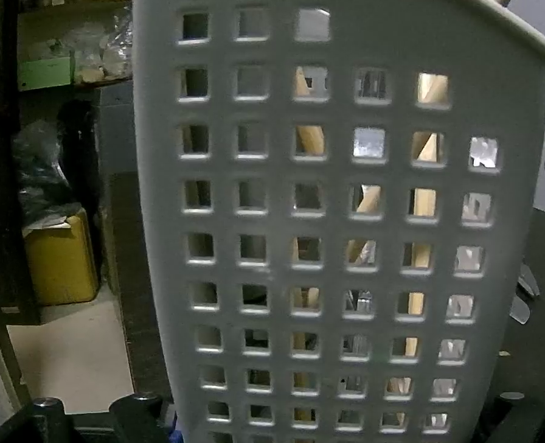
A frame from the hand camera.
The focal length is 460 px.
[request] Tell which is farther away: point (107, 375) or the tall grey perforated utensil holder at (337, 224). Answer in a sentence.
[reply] Checking point (107, 375) against the tall grey perforated utensil holder at (337, 224), the farther from the camera turns out to be point (107, 375).
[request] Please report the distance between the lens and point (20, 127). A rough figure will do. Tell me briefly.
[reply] In camera coordinates, point (20, 127) has a depth of 1.7m.
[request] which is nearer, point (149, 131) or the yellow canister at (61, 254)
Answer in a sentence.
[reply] In this photo, of point (149, 131) and the yellow canister at (61, 254), the one closer to the camera is point (149, 131).
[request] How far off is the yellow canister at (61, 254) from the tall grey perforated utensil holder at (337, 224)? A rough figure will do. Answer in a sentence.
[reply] Measured point to point, the tall grey perforated utensil holder at (337, 224) and the yellow canister at (61, 254) are 1.7m apart.
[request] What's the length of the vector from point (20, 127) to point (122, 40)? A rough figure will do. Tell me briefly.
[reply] Point (20, 127) and point (122, 40) sit about 0.6m from each other.
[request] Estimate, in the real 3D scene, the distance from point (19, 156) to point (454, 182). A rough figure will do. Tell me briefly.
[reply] Going straight from point (19, 156) to point (454, 182) covers 1.8m.
